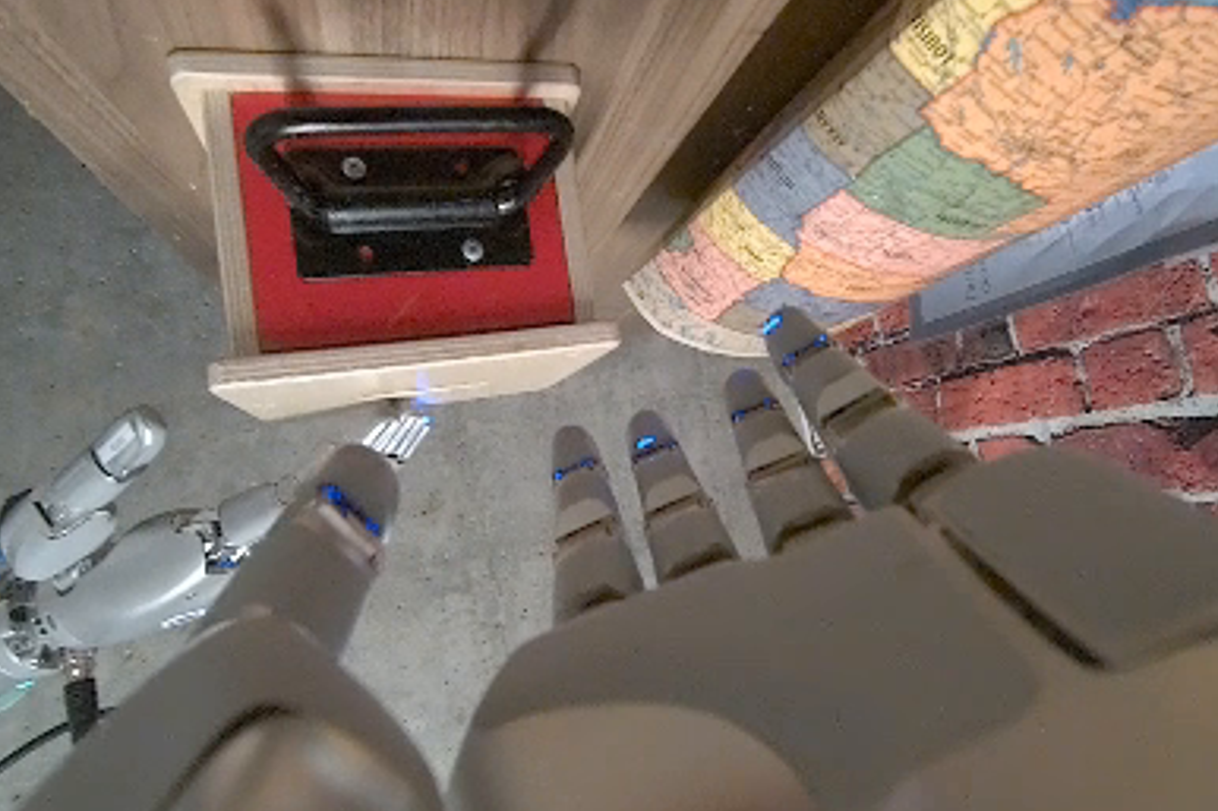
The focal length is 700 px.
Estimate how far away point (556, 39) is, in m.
0.273
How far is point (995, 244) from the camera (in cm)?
30.4
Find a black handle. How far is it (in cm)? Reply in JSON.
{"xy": [358, 209], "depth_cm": 26.2}
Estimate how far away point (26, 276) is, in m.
0.830
